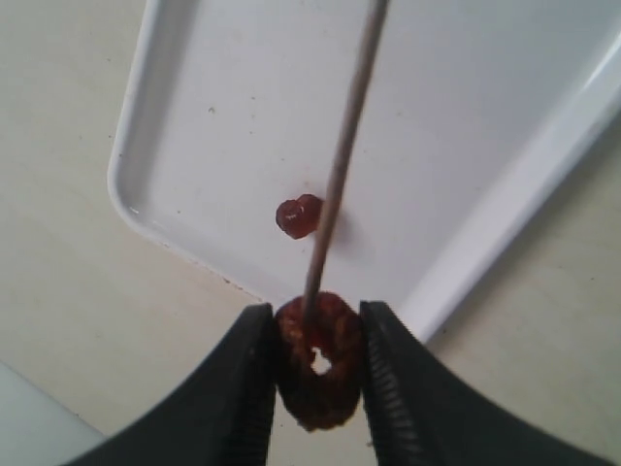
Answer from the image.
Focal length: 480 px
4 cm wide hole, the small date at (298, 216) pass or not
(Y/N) Y
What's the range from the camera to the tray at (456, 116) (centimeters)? 20.4 cm
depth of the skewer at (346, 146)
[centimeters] 22.0 cm
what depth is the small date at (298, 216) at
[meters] 0.226 m
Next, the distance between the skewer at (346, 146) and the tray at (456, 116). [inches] 1.9 in
